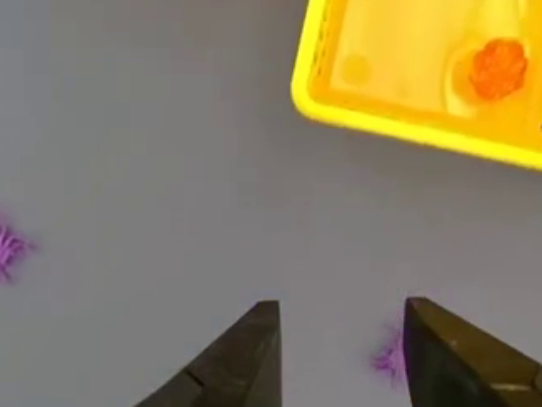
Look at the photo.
Question: Which direction in the image should the tiny purple spider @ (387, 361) move to be in line with the gripper? Say right or left.
Options: right | left
Answer: left

Question: Does the yellow basket @ (414, 0) have to be shifted right or left in the frame to come in line with the gripper?
Options: left | right
Answer: left

Question: Which vertical direction in the frame gets the yellow basket @ (414, 0) over to the tiny purple spider?
Options: down | up
Answer: down

